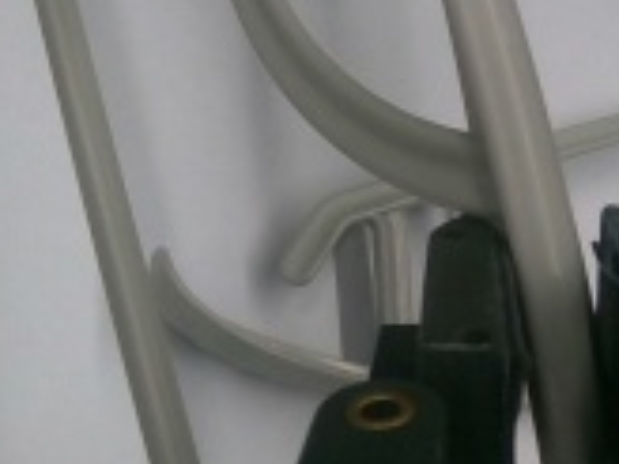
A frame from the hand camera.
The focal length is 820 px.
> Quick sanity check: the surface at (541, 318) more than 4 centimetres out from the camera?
Yep.
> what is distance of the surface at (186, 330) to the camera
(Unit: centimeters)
About 22.3 centimetres.
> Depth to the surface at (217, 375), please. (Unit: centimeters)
About 22.7 centimetres.
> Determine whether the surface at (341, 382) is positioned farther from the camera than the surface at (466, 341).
Yep.
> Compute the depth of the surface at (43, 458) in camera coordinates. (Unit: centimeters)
About 20.8 centimetres.
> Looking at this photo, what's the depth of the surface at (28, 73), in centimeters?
About 23.9 centimetres.
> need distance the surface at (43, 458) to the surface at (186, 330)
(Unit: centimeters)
About 4.3 centimetres.
